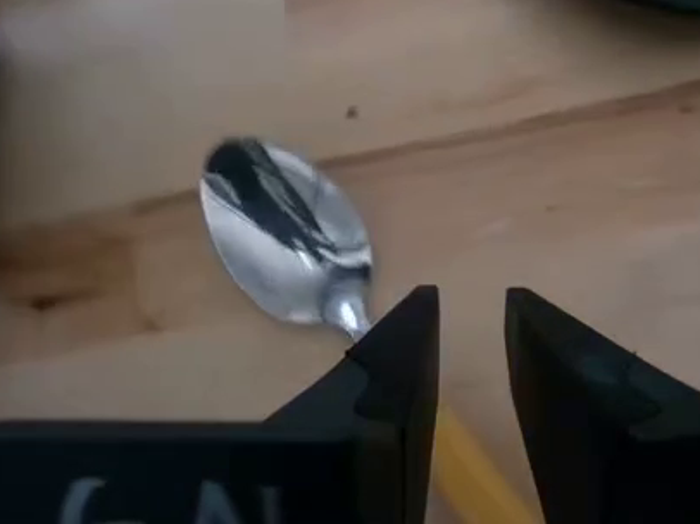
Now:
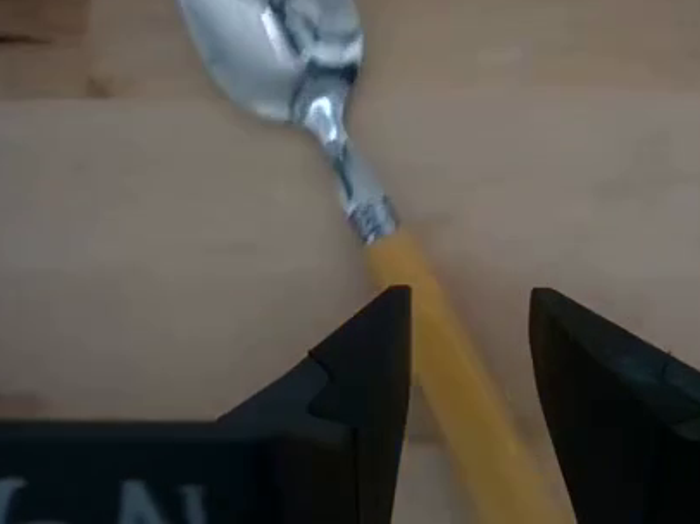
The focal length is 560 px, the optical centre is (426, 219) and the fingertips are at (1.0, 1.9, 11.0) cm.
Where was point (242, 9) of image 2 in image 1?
[269, 238]
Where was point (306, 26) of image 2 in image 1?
[323, 240]
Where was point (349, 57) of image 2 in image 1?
[363, 257]
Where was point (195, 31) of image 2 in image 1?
[229, 260]
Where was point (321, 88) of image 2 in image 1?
[344, 288]
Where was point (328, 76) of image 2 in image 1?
[349, 276]
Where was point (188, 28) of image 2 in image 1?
[223, 258]
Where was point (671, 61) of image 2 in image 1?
[641, 200]
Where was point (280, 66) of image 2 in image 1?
[306, 274]
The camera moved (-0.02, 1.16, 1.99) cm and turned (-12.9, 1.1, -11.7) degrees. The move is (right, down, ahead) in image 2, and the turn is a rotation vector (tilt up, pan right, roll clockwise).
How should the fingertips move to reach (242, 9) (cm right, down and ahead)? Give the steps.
Same point in image 1: (269, 238)
Lens distortion: small
Without the rotation = (269, 238) rotated by (12.9, -1.1, 11.7) degrees = (266, 76)
Parallax in y = 76 - 9 = 67 px
Pixels from centre = 76 - 219 = -143 px
Depth = (focal length · move down - pixels from centre · move ahead) / parallax = (560 · 1.16 - (-143) · 1.99) / 67 = (649.6 - (-284.57)) / 67 = 934.17 / 67 = 13.9 cm
Right of the camera = (x - centre x) · depth / focal length = (242 - 426) · 13.9 / 560 = -4.6 cm
Down from the camera = (y - centre y) · depth / focal length = (9 - 219) · 13.9 / 560 = -5.2 cm
From the fingertips = (right, down, depth) - fingertips = (-4.6, -5.2, 13.9) - (1.0, 1.9, 11.0) = (-5.6, -7.1, 2.9) cm
Between the fingers? no
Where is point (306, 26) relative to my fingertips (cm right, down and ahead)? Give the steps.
Same point in image 1: (323, 240)
Lens distortion: small
Without the rotation = (323, 240) rotated by (12.9, -1.1, 11.7) degrees = (320, 90)
Parallax in y = 90 - 26 = 64 px
Pixels from centre = 90 - 219 = -129 px
Depth = (focal length · move down - pixels from centre · move ahead) / parallax = (560 · 1.16 - (-129) · 1.99) / 64 = (649.6 - (-256.71)) / 64 = 906.31 / 64 = 14.2 cm
Right of the camera = (x - centre x) · depth / focal length = (306 - 426) · 14.2 / 560 = -3.0 cm
Down from the camera = (y - centre y) · depth / focal length = (26 - 219) · 14.2 / 560 = -4.9 cm
From the fingertips = (right, down, depth) - fingertips = (-3.0, -4.9, 14.2) - (1.0, 1.9, 11.0) = (-4.0, -6.8, 3.2) cm
Between the fingers? no
